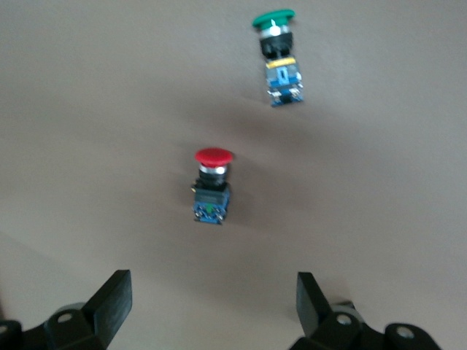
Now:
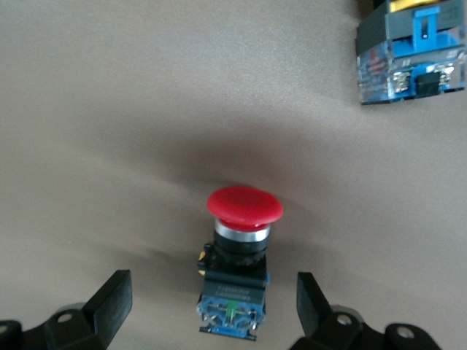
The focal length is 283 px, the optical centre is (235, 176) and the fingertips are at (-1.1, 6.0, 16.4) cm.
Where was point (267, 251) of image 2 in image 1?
[226, 180]
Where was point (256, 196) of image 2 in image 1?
[220, 151]
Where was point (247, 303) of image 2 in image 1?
[216, 205]
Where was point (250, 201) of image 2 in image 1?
[216, 154]
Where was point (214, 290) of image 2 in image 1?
[199, 198]
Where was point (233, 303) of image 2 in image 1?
[209, 205]
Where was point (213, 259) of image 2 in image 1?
[199, 183]
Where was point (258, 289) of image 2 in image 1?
[220, 197]
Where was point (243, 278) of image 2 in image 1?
[213, 192]
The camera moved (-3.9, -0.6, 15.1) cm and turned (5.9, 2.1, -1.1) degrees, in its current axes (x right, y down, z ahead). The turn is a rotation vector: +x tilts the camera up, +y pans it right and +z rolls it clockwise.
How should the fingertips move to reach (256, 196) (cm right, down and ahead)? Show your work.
Same point in image 1: (220, 151)
Lens distortion: small
With the camera's turn undone = (220, 151) rotated by (-5.9, -2.1, 1.1) degrees = (210, 180)
Shift in x = 210 - 256 = -46 px
Pixels from centre = 210 - 235 = -25 px
Depth = (focal length · move right - pixels from centre · move ahead) / shift = (283 · (-3.9) - (-25) · 15.1) / (-46) = (-1103.7 - (-377.5)) / (-46) = -726.2 / (-46) = 15.8 cm
Right of the camera = (x - centre x) · depth / focal length = (256 - 235) · 15.8 / 283 = 1.2 cm
Down from the camera = (y - centre y) · depth / focal length = (196 - 176) · 15.8 / 283 = 1.1 cm
From the fingertips = (right, down, depth) - fingertips = (1.2, 1.1, 15.8) - (-1.1, 6.0, 16.4) = (2.3, -4.9, -0.6) cm
Between the fingers? no
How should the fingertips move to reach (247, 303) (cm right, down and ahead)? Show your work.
Same point in image 1: (216, 205)
Lens distortion: small
With the camera's turn undone = (216, 205) rotated by (-5.9, -2.1, 1.1) degrees = (204, 235)
Shift in y = 235 - 303 = -68 px
Pixels from centre = 235 - 176 = 59 px
Depth = (focal length · move down - pixels from centre · move ahead) / shift = (283 · (-0.6) - 59 · 15.1) / (-68) = (-169.8 - 890.9) / (-68) = -1060.7 / (-68) = 15.6 cm
Right of the camera = (x - centre x) · depth / focal length = (247 - 235) · 15.6 / 283 = 0.7 cm
Down from the camera = (y - centre y) · depth / focal length = (303 - 176) · 15.6 / 283 = 7.0 cm
From the fingertips = (right, down, depth) - fingertips = (0.7, 7.0, 15.6) - (-1.1, 6.0, 16.4) = (1.8, 1.0, -0.8) cm
Between the fingers? maybe
